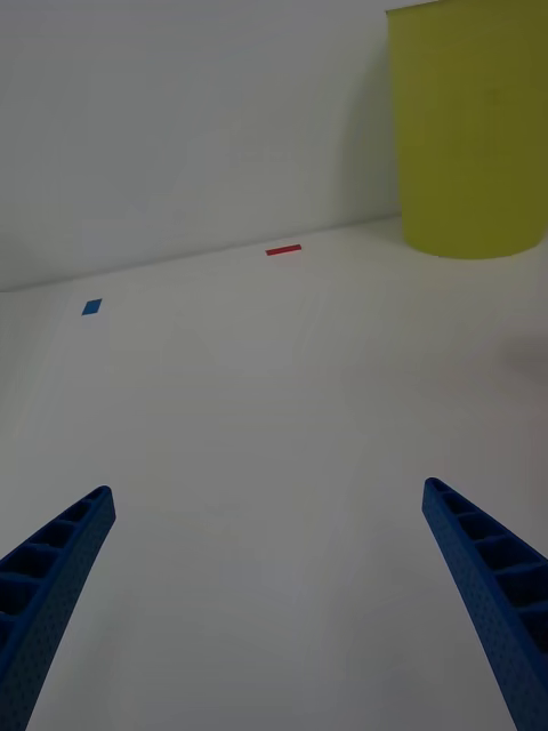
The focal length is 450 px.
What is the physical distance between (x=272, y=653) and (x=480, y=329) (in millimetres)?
299

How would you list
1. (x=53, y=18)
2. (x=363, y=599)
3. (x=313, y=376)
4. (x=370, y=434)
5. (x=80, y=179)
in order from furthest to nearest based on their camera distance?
(x=80, y=179)
(x=53, y=18)
(x=313, y=376)
(x=370, y=434)
(x=363, y=599)

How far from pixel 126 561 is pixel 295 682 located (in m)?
0.112

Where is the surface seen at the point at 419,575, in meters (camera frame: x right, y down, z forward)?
(0.070, 0.098, 0.211)

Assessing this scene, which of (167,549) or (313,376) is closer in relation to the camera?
(167,549)

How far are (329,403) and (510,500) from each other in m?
0.134

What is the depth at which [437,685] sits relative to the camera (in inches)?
6.83

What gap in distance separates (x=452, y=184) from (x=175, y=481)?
1.260 feet

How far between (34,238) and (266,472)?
0.490 meters

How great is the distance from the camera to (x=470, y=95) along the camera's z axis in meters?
0.386

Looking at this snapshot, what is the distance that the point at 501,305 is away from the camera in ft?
1.320

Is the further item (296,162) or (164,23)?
(296,162)

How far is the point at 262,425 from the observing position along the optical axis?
1.057ft

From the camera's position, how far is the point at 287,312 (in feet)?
1.486

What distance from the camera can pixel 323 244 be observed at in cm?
57.7

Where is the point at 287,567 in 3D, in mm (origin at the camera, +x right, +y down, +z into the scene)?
(7, 101, 226)

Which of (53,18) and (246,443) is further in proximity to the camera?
(53,18)

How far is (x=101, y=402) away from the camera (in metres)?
0.379

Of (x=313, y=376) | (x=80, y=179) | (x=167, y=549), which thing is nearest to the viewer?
(x=167, y=549)

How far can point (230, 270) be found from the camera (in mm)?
560

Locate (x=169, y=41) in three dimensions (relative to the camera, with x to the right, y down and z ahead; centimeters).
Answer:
(-11.0, -34.8, 47.4)

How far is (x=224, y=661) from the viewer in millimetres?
194

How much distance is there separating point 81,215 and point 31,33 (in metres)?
0.187
